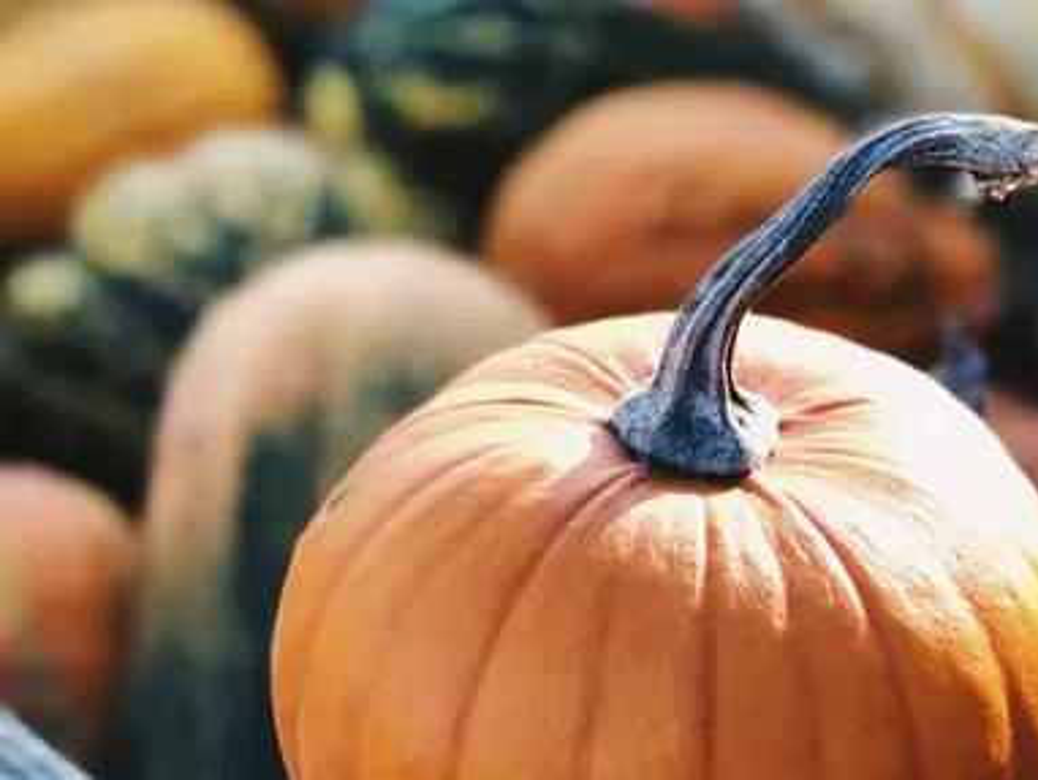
(1) Checking: how far is the pumpkin at (705, 197) from my camera right now (centimeters)?
Solution: 109.6 cm.
(2) In this picture, how far from the camera is the surface at (476, 199) (centimeters)?
Solution: 123.9 cm.
(3) How far do you reckon the pumpkin at (705, 197) is from the squash stem at (726, 294) (centimeters)?
Solution: 33.5 cm.
(4) The squash stem at (726, 294) is how far from the camera (centimeters)?
Solution: 76.5 cm.
(5) Could you estimate how far the surface at (232, 626) is from the camera (centimeters)?
Solution: 99.9 cm.
(6) What's the distance from my viewpoint to the surface at (696, 596) (centimeters)?
Solution: 75.0 cm.
(7) Tell me if the surface at (900, 145) is nearer to the camera than 53 cm. (Y/N)
Solution: N.
(8) What distance is there between the surface at (476, 199) and the surface at (696, 596) (centimeters)?
Solution: 51.3 cm.
